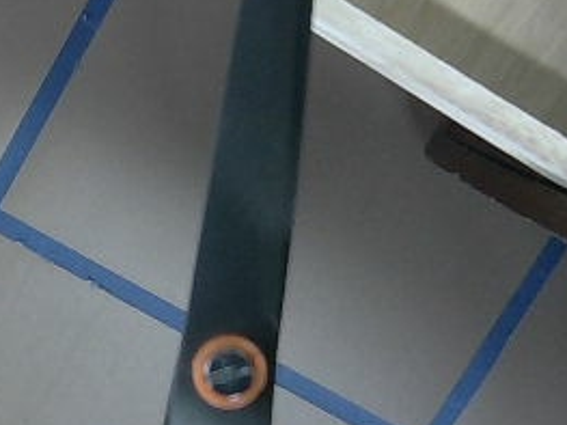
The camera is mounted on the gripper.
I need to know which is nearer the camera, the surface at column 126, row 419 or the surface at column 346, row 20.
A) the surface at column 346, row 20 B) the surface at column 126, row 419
A
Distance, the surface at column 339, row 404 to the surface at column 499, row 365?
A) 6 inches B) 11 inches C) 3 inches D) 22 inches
C
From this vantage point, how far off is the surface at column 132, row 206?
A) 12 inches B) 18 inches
B
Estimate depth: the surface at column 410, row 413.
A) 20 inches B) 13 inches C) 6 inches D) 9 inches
A
